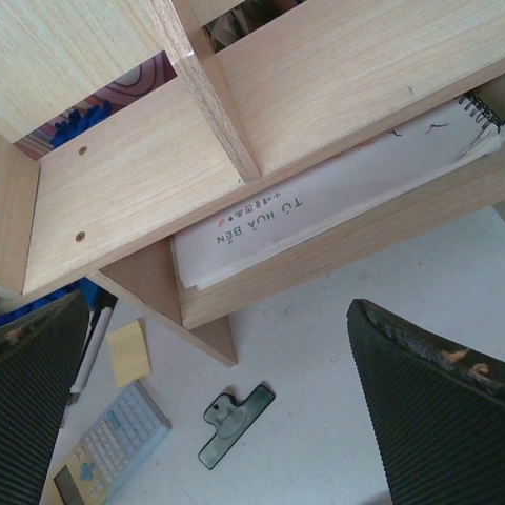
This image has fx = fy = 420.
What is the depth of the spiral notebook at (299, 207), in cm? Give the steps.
True size ≈ 28.7 cm
Endpoints: (178, 266), (494, 115)
Apparent size = √((494 − 178)² + (266 − 115)²) = 350 px
Distance from the camera = focal length × true size / apparent size = 420 × 28.7 / 350 = 34.4 cm
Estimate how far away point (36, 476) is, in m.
0.110
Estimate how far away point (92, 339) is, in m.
0.570
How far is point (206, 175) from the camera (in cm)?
26.8
